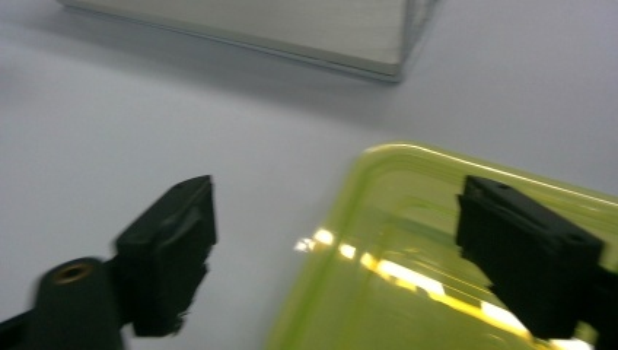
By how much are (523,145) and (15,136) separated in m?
0.372

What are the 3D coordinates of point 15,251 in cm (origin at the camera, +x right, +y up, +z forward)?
(-18.7, -4.9, 20.1)

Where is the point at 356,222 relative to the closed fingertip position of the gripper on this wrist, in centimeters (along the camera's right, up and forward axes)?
(1.7, -1.9, 6.0)

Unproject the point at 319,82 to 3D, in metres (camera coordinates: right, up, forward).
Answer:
(0.008, 0.067, 0.231)

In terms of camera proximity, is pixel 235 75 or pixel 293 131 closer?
pixel 293 131

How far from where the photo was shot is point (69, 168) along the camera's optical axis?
23.0 centimetres

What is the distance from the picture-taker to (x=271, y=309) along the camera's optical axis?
0.158 meters

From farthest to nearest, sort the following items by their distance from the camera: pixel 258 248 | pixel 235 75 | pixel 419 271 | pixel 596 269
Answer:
pixel 235 75 → pixel 258 248 → pixel 419 271 → pixel 596 269

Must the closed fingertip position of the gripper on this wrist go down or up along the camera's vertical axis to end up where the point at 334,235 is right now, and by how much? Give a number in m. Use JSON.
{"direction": "down", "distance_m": 0.026}

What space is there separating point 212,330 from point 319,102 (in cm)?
15.4

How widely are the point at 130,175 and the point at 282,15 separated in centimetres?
16.9

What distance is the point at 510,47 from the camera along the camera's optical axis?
0.715 feet

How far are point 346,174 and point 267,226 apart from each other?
0.055 metres

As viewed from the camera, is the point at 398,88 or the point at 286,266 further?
the point at 398,88

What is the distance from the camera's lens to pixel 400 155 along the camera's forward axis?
0.190m

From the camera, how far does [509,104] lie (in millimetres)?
195

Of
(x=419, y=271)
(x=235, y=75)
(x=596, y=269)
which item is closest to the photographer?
(x=596, y=269)

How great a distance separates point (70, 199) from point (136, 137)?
0.059 m

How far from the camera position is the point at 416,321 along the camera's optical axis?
0.144 m

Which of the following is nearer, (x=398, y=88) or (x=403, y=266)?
(x=403, y=266)

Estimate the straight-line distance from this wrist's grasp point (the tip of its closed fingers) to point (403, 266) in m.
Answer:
0.071

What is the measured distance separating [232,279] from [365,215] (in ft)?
0.260

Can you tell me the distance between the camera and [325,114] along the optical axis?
21.5 cm

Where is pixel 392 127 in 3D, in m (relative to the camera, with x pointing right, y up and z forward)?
(0.053, 0.030, 0.201)

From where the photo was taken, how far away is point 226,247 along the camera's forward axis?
0.179 m

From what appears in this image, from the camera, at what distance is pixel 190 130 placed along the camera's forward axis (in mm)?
229

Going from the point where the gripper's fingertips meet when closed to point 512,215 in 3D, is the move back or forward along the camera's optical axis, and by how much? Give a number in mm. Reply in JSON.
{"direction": "back", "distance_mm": 38}
